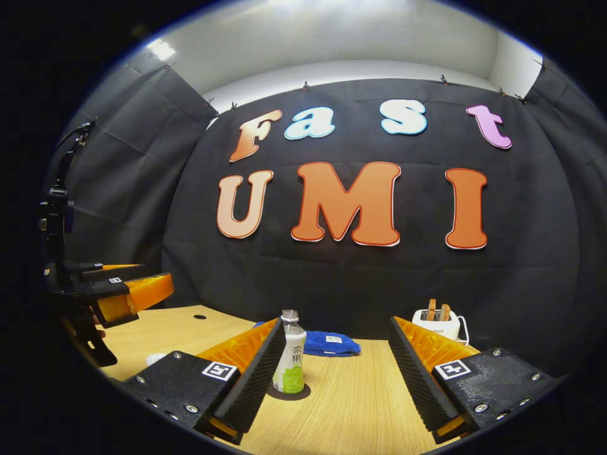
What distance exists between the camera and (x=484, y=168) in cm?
41.9

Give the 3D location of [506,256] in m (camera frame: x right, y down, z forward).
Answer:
(0.577, 0.094, 0.352)

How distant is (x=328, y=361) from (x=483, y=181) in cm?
74.9

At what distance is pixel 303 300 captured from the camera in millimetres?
601

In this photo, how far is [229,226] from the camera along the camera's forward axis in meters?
0.767

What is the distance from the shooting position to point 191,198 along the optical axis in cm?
94.2

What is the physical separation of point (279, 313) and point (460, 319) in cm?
58.5

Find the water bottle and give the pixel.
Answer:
[289, 354]

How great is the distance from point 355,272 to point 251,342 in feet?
1.597

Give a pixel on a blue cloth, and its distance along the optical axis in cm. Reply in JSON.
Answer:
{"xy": [327, 343], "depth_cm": 48.1}

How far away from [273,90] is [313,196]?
102.8 cm

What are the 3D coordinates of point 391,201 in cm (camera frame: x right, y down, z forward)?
(24.8, -8.7, 53.1)

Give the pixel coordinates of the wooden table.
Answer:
(358, 404)

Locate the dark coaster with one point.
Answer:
(297,395)

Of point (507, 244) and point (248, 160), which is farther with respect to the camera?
point (248, 160)

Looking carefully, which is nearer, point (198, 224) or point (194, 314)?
point (194, 314)

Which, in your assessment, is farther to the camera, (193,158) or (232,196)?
(193,158)

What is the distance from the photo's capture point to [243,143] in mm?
898

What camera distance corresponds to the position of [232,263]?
2.386ft

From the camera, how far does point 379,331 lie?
50.7 cm

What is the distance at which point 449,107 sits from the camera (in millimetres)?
502
